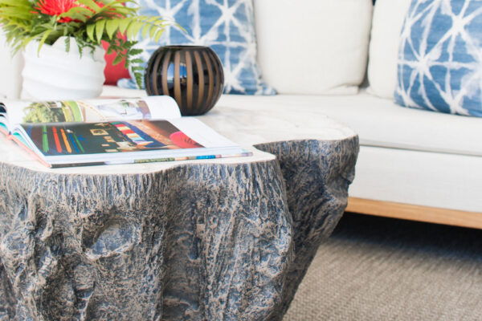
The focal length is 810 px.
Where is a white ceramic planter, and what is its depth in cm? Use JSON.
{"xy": [62, 72], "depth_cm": 131.8}
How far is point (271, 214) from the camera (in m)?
1.044
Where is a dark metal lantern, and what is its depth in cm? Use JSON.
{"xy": [185, 77], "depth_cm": 127.5}
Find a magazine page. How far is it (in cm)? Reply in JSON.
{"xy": [126, 140], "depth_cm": 106.4}
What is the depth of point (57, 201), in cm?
96.3
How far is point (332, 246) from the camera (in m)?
1.740
